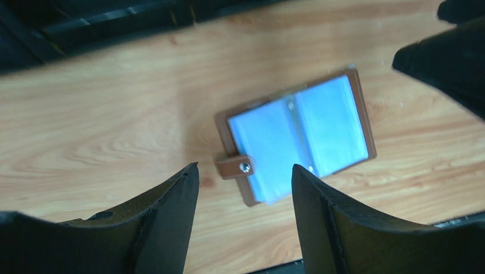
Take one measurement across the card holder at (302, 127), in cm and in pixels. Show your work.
Physical size ≈ 17.4 cm
Edges: (217, 167), (367, 116)
Size in the image = √((367 − 217)² + (167 − 116)²) = 158 px
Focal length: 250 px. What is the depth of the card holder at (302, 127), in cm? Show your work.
Depth = focal length × physical size / size in the image = 250 × 17.4 / 158 = 27.5 cm
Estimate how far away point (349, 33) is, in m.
0.259
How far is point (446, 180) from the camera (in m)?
0.311
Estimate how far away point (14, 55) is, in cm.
17.7
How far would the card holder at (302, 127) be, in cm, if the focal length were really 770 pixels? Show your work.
Depth = focal length × physical size / size in the image = 770 × 17.4 / 158 = 84.8 cm
